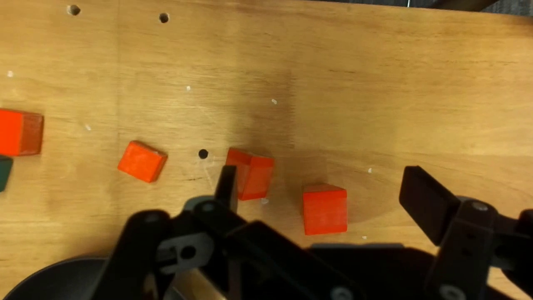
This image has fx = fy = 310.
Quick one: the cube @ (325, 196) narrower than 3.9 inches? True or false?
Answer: True
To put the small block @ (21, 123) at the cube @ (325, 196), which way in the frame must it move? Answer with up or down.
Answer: Down
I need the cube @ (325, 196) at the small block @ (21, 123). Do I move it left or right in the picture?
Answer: Left
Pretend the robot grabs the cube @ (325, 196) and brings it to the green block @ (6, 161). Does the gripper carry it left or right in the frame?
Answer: Left
